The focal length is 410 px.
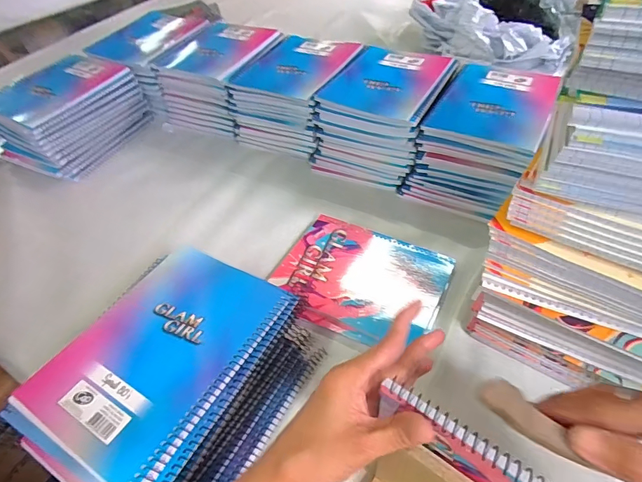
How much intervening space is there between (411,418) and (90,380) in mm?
266

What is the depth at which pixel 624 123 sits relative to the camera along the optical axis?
236mm

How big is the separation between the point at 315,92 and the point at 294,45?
0.632 ft

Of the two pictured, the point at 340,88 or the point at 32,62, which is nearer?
the point at 340,88

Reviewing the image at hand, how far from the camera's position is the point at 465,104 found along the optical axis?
0.590m

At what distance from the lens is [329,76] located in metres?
0.665

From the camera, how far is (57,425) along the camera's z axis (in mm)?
324

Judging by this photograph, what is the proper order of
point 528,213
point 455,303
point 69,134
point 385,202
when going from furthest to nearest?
point 69,134, point 385,202, point 455,303, point 528,213

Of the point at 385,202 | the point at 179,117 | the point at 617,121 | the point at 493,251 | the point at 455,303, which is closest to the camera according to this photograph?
the point at 617,121

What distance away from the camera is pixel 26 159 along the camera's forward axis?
754mm

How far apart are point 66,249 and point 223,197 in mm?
233

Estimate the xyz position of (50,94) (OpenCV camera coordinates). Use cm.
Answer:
(-45.0, -24.5, 69.1)

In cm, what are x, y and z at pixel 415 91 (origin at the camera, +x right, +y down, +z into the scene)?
(13.8, -21.9, 60.7)

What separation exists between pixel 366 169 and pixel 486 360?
0.343 m

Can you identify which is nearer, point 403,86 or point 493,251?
point 493,251

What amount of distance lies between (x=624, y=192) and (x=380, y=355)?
0.615 feet

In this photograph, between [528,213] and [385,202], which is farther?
[385,202]

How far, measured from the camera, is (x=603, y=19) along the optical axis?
209mm

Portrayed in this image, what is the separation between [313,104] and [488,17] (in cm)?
39.9

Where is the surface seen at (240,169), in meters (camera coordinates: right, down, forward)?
(-0.137, -0.122, 0.701)

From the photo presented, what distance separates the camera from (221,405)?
0.345 meters

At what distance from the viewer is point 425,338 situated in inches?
12.74

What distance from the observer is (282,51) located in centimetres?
74.0
